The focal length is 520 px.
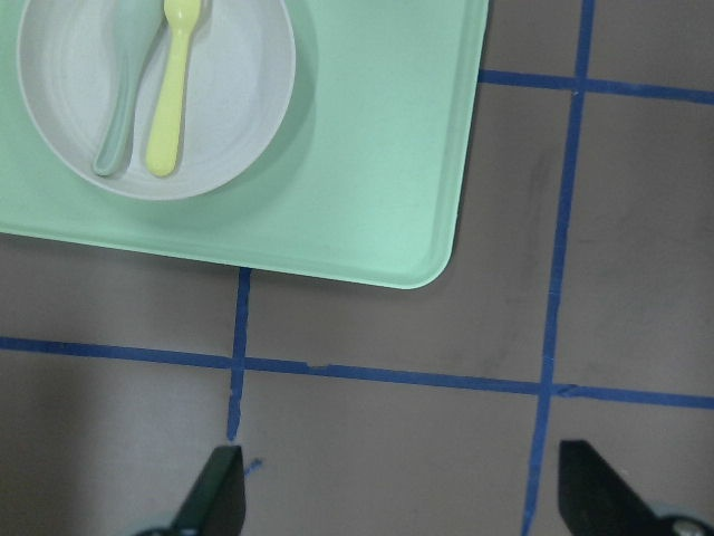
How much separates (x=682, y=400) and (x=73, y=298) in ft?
1.590

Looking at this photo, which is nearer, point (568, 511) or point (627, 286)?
point (568, 511)

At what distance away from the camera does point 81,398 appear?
40.5cm

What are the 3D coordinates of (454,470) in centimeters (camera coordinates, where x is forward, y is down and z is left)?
(40.9, 15.9, -7.6)

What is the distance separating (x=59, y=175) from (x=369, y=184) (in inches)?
9.35

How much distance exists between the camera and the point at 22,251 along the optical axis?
0.400 meters

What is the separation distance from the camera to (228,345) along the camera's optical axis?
40.4 centimetres

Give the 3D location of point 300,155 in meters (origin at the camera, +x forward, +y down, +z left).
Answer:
(0.395, -0.087, 0.044)

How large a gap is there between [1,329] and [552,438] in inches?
17.34

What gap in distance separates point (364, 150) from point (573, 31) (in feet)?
0.603

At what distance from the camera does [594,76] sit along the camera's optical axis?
1.298 ft

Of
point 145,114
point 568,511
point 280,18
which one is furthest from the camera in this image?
point 145,114

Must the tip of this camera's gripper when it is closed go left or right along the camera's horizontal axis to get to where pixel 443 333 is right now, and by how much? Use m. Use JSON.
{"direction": "right", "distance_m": 0.054}

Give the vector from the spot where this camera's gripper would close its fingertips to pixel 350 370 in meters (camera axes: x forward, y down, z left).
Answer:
(0.245, 0.021, 0.018)

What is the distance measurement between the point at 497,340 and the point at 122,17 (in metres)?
0.368

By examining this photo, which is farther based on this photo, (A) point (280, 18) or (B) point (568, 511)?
(A) point (280, 18)

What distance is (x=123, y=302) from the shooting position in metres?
0.402

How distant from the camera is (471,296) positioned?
0.403 meters

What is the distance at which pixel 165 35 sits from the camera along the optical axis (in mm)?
386

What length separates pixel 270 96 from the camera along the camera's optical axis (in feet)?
1.242

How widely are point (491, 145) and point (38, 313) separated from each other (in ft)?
1.227

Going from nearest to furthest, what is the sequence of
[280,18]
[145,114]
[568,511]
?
1. [568,511]
2. [280,18]
3. [145,114]

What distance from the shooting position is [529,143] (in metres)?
0.397

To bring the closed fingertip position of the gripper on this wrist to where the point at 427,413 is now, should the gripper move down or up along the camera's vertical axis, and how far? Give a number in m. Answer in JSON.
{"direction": "down", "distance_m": 0.055}

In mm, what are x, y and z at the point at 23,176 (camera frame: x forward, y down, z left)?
(395, -71, 256)

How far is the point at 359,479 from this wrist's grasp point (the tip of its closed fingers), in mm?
271
